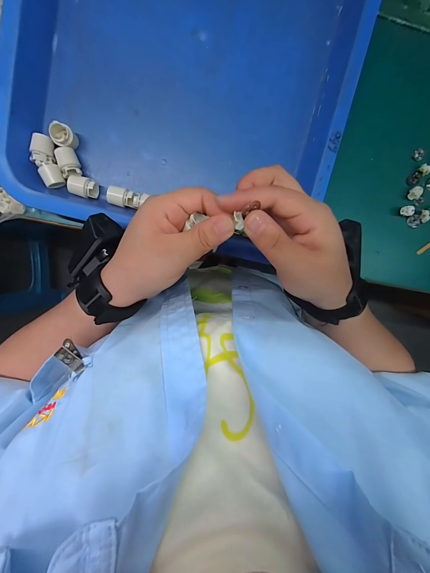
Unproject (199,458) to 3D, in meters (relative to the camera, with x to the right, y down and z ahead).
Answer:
(-0.010, 0.112, 0.164)

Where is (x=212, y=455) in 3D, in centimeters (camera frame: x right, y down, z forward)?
(-0.2, 11.2, 16.6)

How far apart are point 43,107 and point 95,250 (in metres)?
0.179

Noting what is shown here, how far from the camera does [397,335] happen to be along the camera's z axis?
1.564 meters

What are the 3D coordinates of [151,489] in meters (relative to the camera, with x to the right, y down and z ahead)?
(-0.029, 0.093, 0.115)

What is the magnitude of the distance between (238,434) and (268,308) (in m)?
0.117

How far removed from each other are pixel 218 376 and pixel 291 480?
0.076m

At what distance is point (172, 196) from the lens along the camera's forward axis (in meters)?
0.186

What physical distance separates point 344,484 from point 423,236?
34.2cm

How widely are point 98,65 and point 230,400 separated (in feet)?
1.177

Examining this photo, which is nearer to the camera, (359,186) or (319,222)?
(319,222)

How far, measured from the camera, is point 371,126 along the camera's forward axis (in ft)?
1.087

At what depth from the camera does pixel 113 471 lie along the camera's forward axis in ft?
0.463

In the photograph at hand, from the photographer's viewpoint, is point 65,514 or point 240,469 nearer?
point 65,514

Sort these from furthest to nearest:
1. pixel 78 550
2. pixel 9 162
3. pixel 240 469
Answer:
1. pixel 9 162
2. pixel 240 469
3. pixel 78 550

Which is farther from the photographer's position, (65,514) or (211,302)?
(211,302)

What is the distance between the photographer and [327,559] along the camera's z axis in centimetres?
12.5

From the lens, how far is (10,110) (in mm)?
240

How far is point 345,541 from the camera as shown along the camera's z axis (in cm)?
12.7

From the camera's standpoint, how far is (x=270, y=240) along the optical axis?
0.176 meters

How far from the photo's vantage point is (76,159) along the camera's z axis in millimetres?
272

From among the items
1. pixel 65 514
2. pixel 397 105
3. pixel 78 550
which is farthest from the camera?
pixel 397 105

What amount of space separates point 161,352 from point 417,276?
1.171 ft
